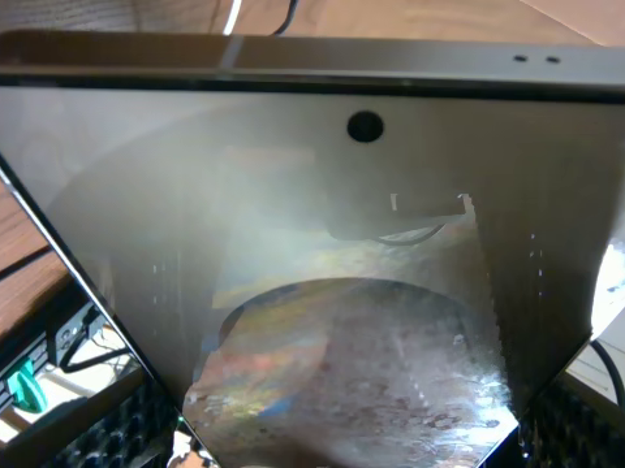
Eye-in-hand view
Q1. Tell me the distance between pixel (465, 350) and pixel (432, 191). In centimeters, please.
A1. 3.7 cm.

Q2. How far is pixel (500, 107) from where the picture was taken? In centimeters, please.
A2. 4.4 cm.

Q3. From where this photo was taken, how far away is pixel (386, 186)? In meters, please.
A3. 0.052 m.

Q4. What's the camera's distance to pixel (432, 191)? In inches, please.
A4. 2.1 in.

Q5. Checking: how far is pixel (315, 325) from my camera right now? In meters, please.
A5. 0.073 m.

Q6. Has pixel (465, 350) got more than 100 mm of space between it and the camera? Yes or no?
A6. No.

